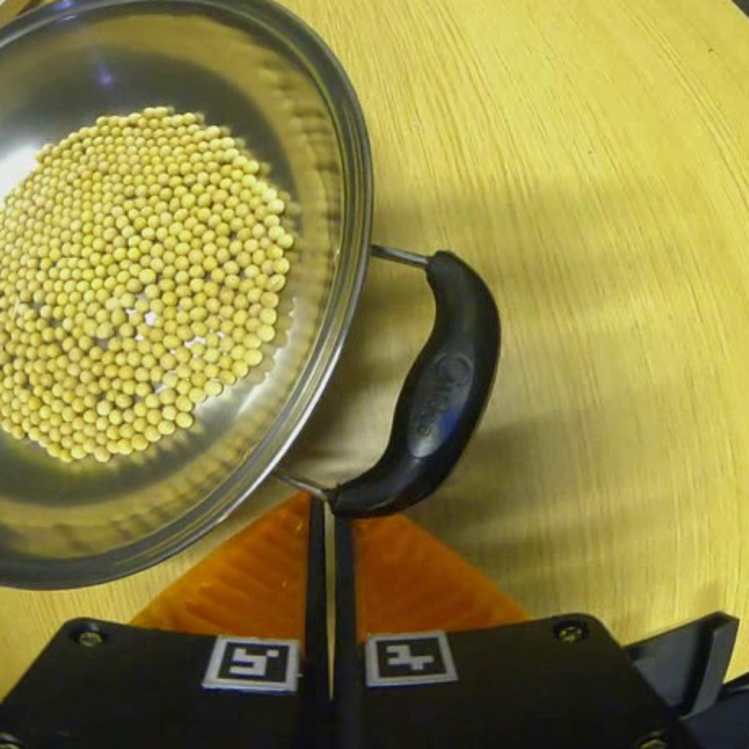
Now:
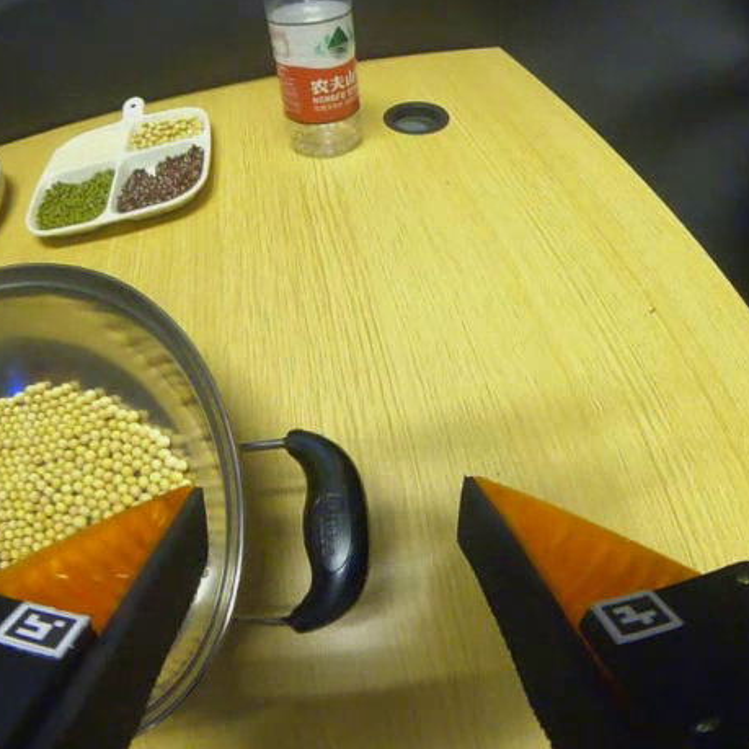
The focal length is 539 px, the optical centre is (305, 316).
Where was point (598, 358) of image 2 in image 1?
[664, 73]
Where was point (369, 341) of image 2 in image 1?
[453, 37]
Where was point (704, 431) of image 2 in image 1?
out of view
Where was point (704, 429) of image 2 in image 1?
out of view
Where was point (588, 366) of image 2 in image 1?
[656, 77]
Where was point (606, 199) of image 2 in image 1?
out of view
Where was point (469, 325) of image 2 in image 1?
[545, 33]
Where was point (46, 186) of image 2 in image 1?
out of view
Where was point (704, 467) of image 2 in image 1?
out of view
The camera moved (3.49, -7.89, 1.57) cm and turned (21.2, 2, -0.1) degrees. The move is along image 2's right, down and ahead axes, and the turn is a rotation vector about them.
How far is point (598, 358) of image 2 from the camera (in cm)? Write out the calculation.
In image 1: (664, 73)
Lens distortion: too large to triangulate
Estimated depth ≈ 23.3 cm
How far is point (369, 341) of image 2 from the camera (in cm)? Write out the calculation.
In image 1: (453, 37)
Lens distortion: too large to triangulate
Estimated depth ≈ 26.4 cm
